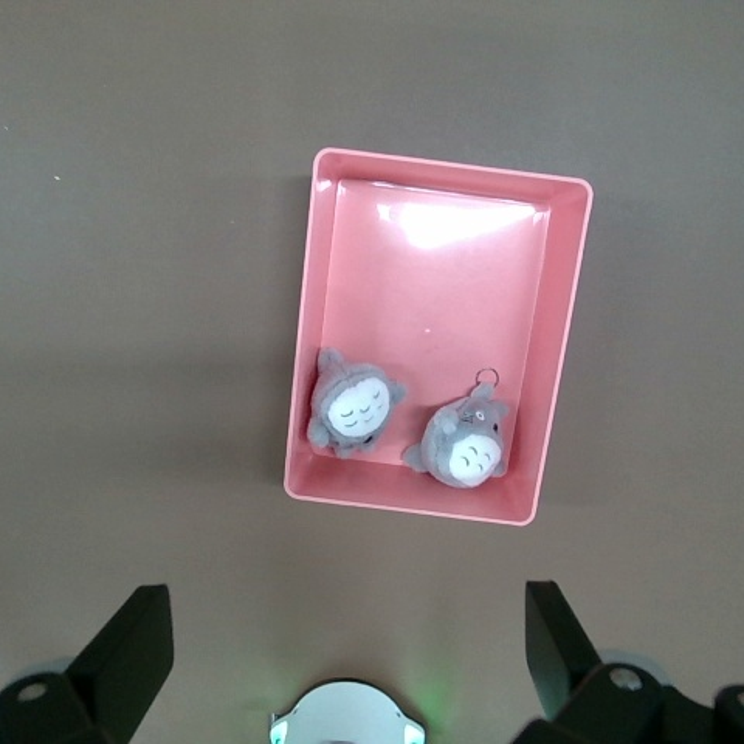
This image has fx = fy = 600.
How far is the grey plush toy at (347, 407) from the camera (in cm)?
60.8
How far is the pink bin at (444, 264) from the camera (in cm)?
56.2
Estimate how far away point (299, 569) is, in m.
0.702
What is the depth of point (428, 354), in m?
0.643
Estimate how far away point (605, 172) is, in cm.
59.7
